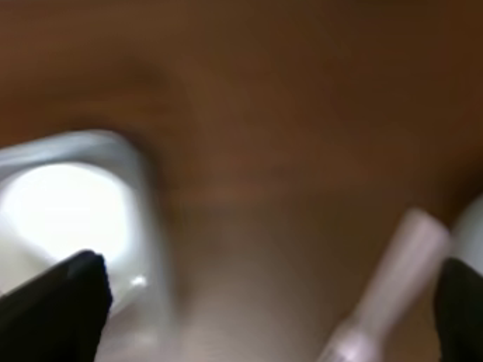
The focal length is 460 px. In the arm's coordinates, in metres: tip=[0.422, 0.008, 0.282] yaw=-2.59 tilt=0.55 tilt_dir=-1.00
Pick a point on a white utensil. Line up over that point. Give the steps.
White utensil: at (402, 261)
Going straight down, the gripper lands at: (271, 209)
Error right in the image ≈ 0.109 m
Error up in the image ≈ -0.042 m
Image right, in the arm's axes = (cos(yaw), sin(yaw)) = (cos(-2.59), sin(-2.59)) = (-0.852, -0.524)
Image up, in the arm's axes = (-sin(yaw), cos(yaw)) = (0.524, -0.852)
Move = error right × image right + error up × image up = 0.109 × (-0.852, -0.524) + (-0.042) × (0.524, -0.852) = (-0.115, -0.021) m
Goal = tip + move = (0.422, 0.008) + (-0.115, -0.021) = (0.307, -0.013) m
Distance to move = √((-0.115)² + (-0.021)²) = 0.117 m
Lined up before moving (within 0.02 m)? 0.117 ≥ 0.02, so no
